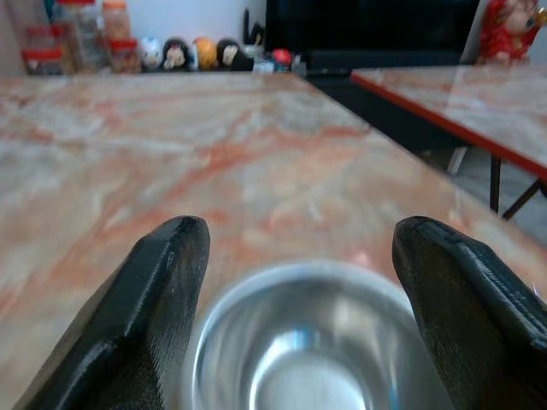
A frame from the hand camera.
the bowl at (298, 366) depth estimate:
184mm
the surface at (8, 51) observed depth:
950mm
range offset the surface at (45, 37) behind the surface at (188, 336):
987mm
the surface at (43, 165) camera depth:
372mm
sensor-to-surface at (276, 234) distance:
289mm
lens-to-surface at (33, 157) distance:
385mm
distance from camera to the surface at (244, 263):
258mm
the surface at (45, 37) ↔ the bowl at (298, 366) distance:
1302mm
